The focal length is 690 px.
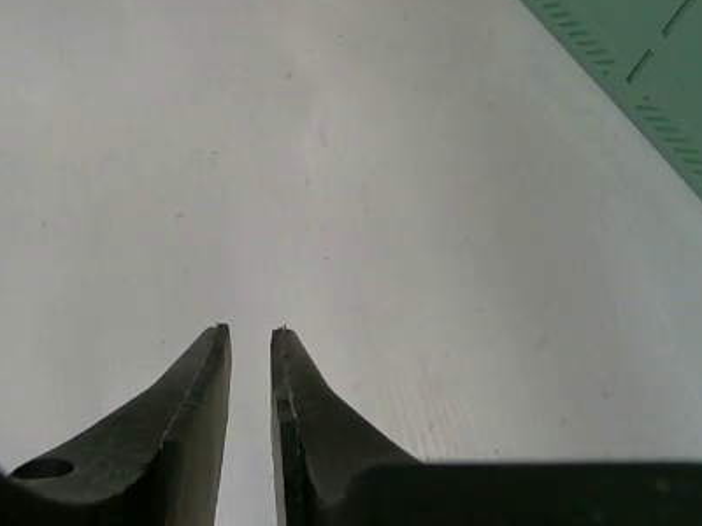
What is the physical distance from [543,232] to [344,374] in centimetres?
11.1

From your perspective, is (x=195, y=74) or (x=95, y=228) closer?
(x=95, y=228)

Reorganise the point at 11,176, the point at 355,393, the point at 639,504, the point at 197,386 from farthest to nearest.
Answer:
the point at 11,176, the point at 355,393, the point at 197,386, the point at 639,504

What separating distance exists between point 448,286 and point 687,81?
128 millimetres

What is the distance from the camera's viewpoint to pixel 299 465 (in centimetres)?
7.9

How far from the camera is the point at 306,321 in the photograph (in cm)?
30.6

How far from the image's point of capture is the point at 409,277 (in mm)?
313

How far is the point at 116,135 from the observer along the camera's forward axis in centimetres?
33.0

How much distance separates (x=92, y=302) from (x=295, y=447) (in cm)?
24.7

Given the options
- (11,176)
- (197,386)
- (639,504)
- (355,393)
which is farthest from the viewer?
(11,176)

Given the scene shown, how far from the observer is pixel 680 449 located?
0.296 meters

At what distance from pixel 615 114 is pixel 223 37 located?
0.195 m

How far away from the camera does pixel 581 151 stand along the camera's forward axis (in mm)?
334

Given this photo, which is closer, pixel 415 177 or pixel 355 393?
pixel 355 393

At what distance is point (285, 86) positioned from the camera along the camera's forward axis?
0.340 m

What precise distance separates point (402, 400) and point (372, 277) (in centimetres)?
5.6

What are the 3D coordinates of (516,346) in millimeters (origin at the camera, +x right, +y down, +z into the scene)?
(71, 36, 306)

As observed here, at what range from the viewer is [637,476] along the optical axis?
36 millimetres

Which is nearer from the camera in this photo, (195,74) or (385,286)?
(385,286)

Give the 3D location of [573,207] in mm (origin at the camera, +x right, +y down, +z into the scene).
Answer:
(100, -25, 326)

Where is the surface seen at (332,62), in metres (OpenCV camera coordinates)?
(-0.010, -0.100, 0.345)

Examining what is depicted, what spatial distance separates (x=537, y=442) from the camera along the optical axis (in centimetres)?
29.4
